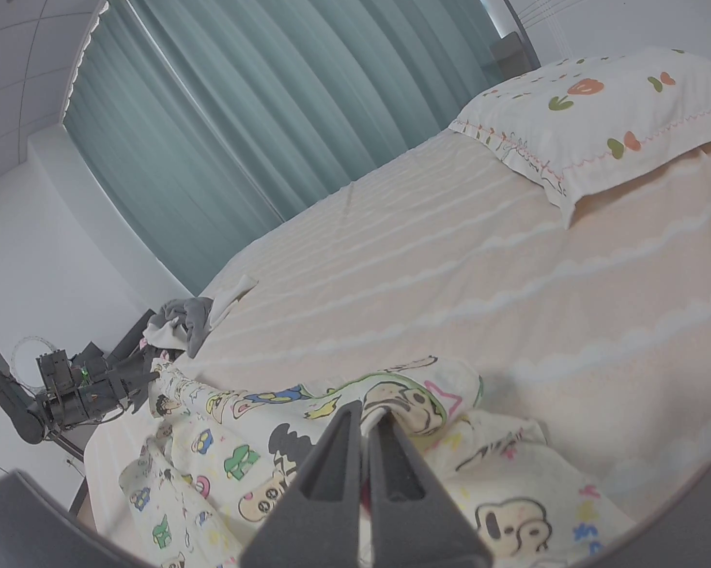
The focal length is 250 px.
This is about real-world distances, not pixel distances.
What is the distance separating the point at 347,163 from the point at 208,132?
3.166 feet

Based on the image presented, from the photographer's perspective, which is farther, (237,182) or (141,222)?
(141,222)

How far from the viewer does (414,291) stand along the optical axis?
0.274 meters

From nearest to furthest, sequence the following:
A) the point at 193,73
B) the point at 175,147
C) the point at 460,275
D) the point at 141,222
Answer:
the point at 460,275, the point at 193,73, the point at 175,147, the point at 141,222

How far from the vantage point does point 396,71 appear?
3.312 feet

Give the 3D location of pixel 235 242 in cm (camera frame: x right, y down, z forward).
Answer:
(-94.9, -32.4, 184.3)

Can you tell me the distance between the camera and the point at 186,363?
1.832ft

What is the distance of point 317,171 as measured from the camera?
140.7 cm

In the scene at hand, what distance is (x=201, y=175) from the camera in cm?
153.4

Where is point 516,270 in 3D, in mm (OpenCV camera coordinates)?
(148, -12, 207)

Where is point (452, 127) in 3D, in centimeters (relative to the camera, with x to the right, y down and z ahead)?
(33.0, -53.1, 72.6)

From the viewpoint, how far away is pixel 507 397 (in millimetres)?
136

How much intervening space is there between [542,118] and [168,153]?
2155 mm

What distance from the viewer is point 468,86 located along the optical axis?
1021 mm

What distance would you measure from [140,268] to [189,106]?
169.6 cm

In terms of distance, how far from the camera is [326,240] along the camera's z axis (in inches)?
24.63

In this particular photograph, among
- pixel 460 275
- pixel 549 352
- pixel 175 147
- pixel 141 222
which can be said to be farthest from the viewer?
pixel 141 222

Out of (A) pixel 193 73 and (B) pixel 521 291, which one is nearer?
(B) pixel 521 291

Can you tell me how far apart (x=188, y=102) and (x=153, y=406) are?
5.881 feet

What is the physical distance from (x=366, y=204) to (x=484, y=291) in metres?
0.509

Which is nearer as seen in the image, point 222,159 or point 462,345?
point 462,345

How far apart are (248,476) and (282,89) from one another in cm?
160.3

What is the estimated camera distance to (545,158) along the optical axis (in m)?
0.217
